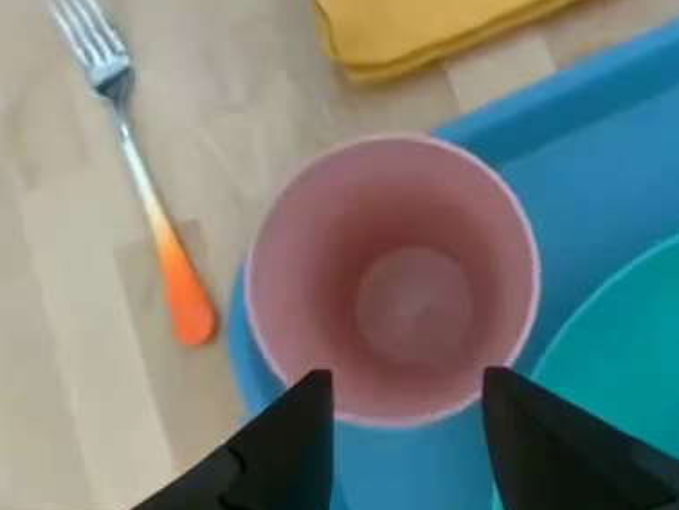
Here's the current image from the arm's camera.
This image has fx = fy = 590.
Question: Measure how far the spot at (541, 393) and the spot at (667, 92) are from each other. Answer in inches.
Answer: 8.3 inches.

Question: Which is closer to where the photo was taken from, the spot at (31, 36) or the spot at (328, 395)?
Answer: The spot at (328, 395).

Question: Compute the depth of the spot at (667, 92) in camera coordinates. Answer in inches.
Answer: 9.8 inches.

Question: Give the 3D distance separating the spot at (328, 395) and the spot at (559, 67). Answer in inches.
Answer: 8.8 inches.

Question: Give me the direct distance from the spot at (31, 36) to the spot at (629, 193). Answer in inches.
Answer: 12.6 inches.

Question: Which is farther out, the spot at (541, 393) or the spot at (559, 67)?
Answer: The spot at (559, 67).

